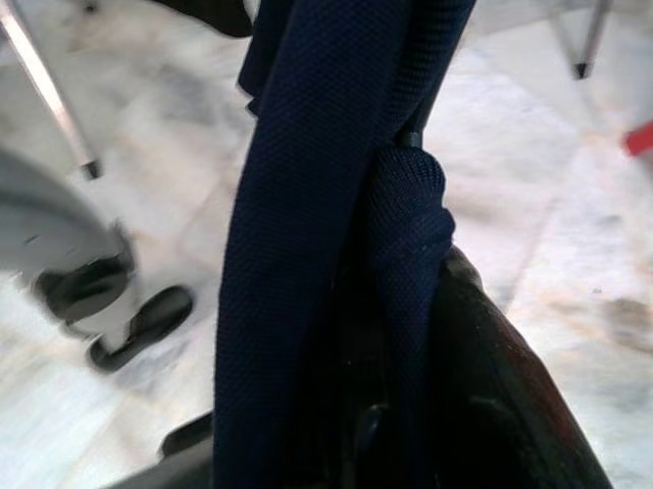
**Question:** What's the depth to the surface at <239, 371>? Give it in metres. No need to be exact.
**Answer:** 0.06 metres

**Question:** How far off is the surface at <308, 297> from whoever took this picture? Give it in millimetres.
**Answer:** 63 millimetres

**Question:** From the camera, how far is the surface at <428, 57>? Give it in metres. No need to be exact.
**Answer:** 0.07 metres

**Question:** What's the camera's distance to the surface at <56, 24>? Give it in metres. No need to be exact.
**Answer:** 0.89 metres

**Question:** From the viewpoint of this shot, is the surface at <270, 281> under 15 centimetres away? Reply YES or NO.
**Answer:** YES

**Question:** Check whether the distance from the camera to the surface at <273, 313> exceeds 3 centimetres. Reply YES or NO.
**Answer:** YES

